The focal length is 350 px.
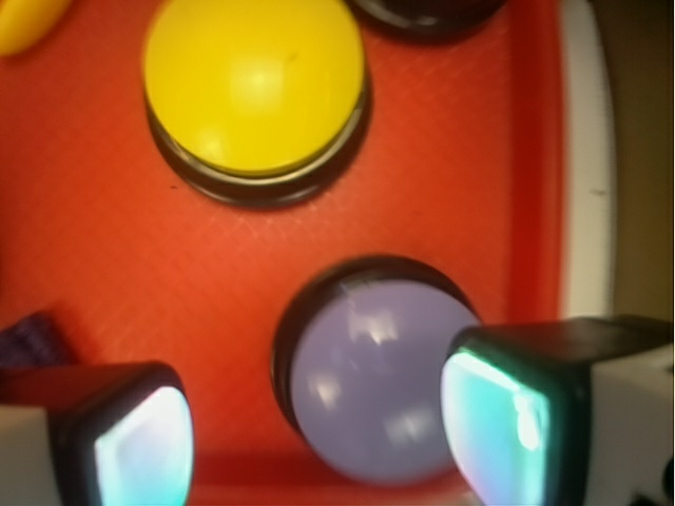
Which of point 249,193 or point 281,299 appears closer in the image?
point 249,193

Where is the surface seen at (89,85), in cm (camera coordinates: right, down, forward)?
(-9.7, -7.2, 13.7)

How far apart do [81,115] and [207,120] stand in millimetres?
75

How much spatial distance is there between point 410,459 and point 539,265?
92 mm

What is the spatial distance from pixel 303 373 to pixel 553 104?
145 mm

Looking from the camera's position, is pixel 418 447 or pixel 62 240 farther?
pixel 62 240

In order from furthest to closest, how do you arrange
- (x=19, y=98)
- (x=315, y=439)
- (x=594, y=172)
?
1. (x=594, y=172)
2. (x=19, y=98)
3. (x=315, y=439)

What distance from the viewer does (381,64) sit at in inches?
5.74

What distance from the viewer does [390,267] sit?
128mm

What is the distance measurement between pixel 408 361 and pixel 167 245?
0.104m

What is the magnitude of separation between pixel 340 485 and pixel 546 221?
0.138m

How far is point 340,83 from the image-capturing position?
0.108 metres

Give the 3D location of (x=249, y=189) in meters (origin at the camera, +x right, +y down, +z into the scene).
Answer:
(-0.025, -0.024, 0.120)

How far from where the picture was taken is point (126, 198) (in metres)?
0.140

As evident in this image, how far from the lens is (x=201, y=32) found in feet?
0.336

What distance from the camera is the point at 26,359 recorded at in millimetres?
129

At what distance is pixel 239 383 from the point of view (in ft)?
0.481

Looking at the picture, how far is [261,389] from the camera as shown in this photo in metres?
0.148

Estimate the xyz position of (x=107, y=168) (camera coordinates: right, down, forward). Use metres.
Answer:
(-0.088, -0.037, 0.139)

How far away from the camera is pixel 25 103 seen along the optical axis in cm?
13.5

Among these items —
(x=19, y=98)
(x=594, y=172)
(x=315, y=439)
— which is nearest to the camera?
(x=315, y=439)

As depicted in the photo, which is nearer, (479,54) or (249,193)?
(249,193)

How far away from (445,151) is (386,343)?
89 mm
